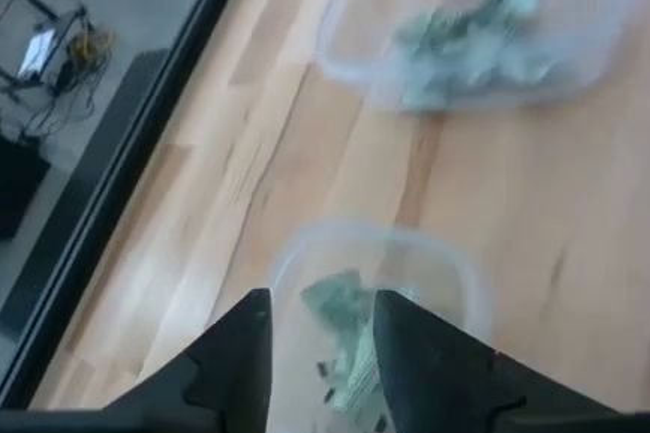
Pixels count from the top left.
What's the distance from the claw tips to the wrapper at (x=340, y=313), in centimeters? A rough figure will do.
about 9 cm
